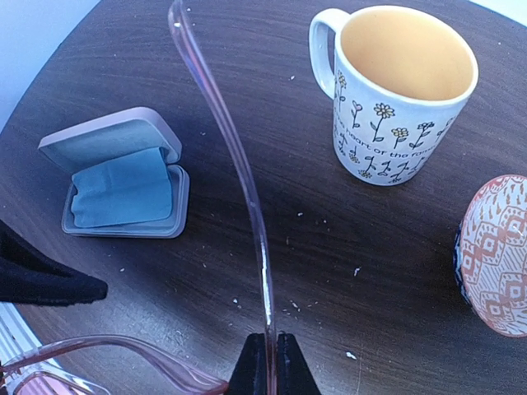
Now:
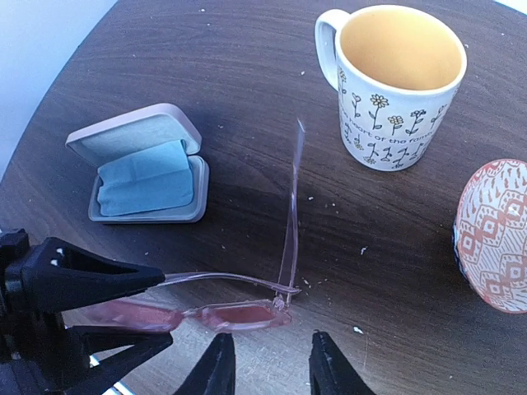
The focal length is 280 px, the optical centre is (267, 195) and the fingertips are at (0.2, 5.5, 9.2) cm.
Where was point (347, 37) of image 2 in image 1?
[348, 38]
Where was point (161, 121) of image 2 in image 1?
[138, 126]
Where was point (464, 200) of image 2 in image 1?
[467, 218]
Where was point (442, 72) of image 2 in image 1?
[452, 82]
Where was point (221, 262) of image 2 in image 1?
[203, 282]
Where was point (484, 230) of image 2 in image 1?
[484, 248]
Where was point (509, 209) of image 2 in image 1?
[509, 226]
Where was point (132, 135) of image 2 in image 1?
[107, 141]
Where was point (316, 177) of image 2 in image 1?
[306, 191]
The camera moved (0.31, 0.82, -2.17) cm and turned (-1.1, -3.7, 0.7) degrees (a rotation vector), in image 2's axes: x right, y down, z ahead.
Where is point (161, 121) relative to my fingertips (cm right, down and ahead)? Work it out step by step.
In image 1: (138, 126)
Lens distortion: too large to triangulate
Depth by eye ≈ 24.1 cm
Right of the camera ≈ -9.8 cm
Down from the camera ≈ -6.9 cm
Offset = (right, down, depth) − fingertips = (-9.8, -6.9, 24.1) − (0.2, 5.5, 9.2) = (-10.0, -12.4, 14.9) cm
Between the fingers? no
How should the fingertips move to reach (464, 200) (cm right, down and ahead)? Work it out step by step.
In image 1: (467, 218)
Lens distortion: noticeable, but triangulation still works here
With the camera's turn undone = (467, 218) rotated by (1.1, 3.7, -0.7) degrees = (496, 211)
Shift in x = 496 − 464 = 32 px
Pixels from centre = 496 − 267 = 229 px
Depth = (focal length × move right − pixels from centre × move ahead) ÷ shift = (280 × 0.31 − 229 × (-2.17)) ÷ 32 = (86.8 − (-496.93)) ÷ 32 = 583.73 ÷ 32 = 18.2 cm
Right of the camera ≈ 15.5 cm
Down from the camera ≈ 0.4 cm
Offset = (right, down, depth) − fingertips = (15.5, 0.4, 18.2) − (0.2, 5.5, 9.2) = (15.3, -5.1, 9.0) cm
Between the fingers? no
